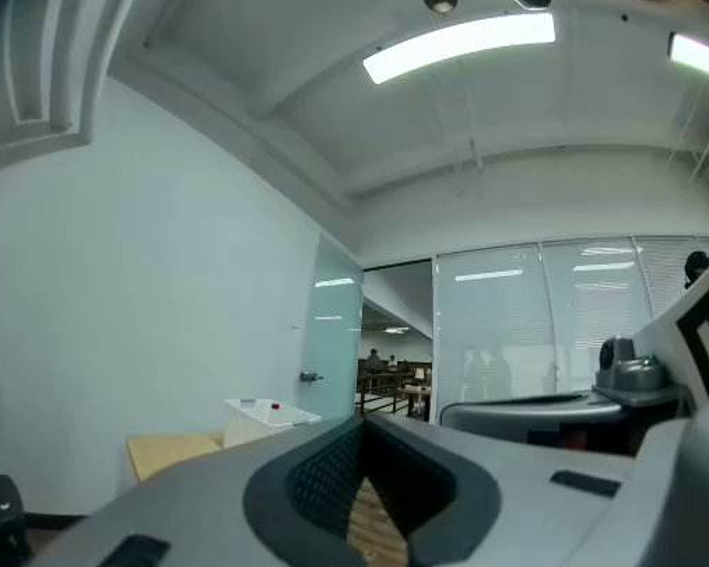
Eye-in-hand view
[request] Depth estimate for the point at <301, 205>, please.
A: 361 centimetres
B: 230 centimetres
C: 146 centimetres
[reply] B
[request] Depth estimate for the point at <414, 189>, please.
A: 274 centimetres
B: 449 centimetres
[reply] A
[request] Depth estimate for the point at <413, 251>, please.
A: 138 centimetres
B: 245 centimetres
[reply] B
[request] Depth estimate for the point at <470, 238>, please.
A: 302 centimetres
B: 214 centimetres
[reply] B
